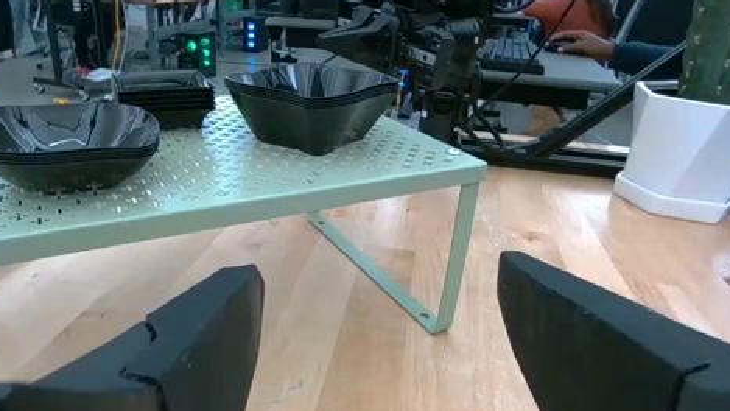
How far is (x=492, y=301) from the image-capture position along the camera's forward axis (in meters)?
0.43

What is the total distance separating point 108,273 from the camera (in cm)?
42.3

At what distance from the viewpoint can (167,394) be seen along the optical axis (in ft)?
0.20

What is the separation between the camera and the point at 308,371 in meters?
0.34

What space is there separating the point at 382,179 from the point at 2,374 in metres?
0.27

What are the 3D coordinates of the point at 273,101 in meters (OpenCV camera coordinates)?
(-0.056, -0.063, 0.300)

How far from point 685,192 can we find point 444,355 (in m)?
0.42

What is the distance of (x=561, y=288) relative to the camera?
3.45 inches

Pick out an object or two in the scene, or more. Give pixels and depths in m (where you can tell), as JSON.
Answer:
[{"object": "green shelf", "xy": [217, 178], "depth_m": 0.269}, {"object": "mini shaped plates", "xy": [61, 139]}]

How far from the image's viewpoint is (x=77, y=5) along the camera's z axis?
3.40 m

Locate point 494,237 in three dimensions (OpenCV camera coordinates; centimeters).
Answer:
(13.4, 3.3, 54.1)

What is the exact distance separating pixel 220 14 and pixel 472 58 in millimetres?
3699

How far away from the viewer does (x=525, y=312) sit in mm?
97

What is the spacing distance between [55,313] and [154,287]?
0.07m

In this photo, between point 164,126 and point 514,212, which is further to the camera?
point 514,212

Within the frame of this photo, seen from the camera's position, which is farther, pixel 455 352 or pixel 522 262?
pixel 455 352

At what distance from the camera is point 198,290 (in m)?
0.09
